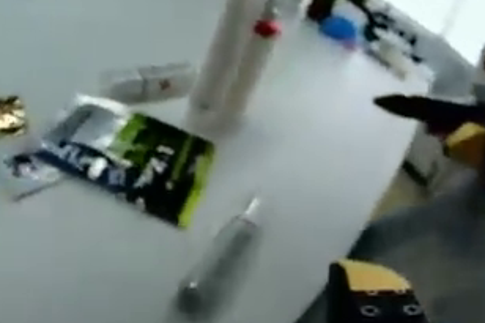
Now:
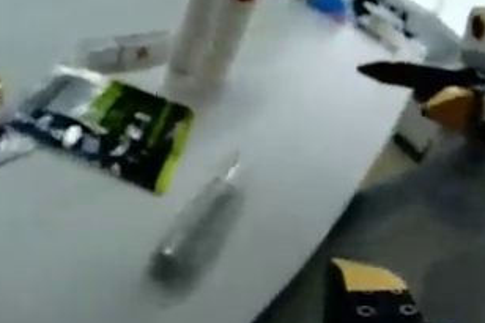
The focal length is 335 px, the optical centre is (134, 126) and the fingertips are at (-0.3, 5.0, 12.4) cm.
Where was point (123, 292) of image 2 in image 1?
out of view
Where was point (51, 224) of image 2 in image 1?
[77, 256]
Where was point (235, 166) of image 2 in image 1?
[254, 201]
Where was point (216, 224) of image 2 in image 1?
[237, 261]
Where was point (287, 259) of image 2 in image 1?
[301, 292]
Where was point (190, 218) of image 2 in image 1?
[212, 253]
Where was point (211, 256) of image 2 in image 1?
[232, 291]
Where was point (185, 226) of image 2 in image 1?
[207, 261]
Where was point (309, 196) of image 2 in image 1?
[323, 230]
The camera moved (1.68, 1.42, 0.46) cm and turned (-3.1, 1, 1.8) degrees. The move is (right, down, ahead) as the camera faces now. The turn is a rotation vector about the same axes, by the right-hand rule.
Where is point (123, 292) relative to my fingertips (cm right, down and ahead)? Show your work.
Same point in image 1: out of view, so can't triangulate
Estimated depth ≈ 19.8 cm
Right of the camera ≈ -0.7 cm
Down from the camera ≈ 10.8 cm
From the fingertips = (right, down, depth) − fingertips = (-0.7, 10.8, 19.8) − (-0.3, 5.0, 12.4) = (-0.4, 5.8, 7.4) cm
Between the fingers? no
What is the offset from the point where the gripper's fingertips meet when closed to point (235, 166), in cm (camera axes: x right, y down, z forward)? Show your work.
Same point in image 1: (254, 201)
Lens distortion: too large to triangulate
Estimated depth ≈ 29.1 cm
Right of the camera ≈ 9.1 cm
Down from the camera ≈ 3.6 cm
From the fingertips = (right, down, depth) − fingertips = (9.1, 3.6, 29.1) − (-0.3, 5.0, 12.4) = (9.4, -1.4, 16.7) cm
Between the fingers? no
